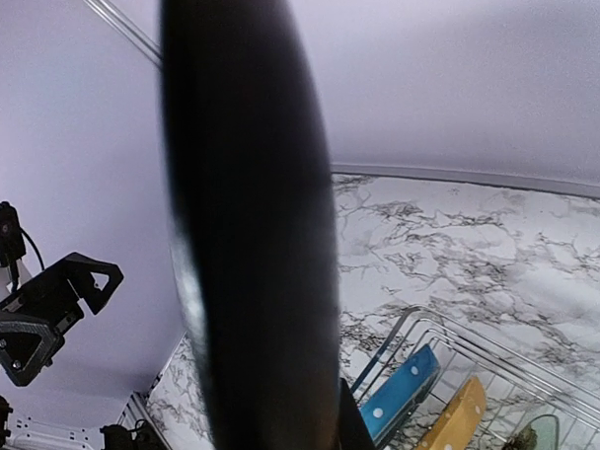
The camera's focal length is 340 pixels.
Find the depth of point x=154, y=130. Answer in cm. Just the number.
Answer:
72.8
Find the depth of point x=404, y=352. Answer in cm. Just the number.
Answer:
44.5
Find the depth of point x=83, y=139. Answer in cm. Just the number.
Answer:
61.6
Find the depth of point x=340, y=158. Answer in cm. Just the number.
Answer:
74.2
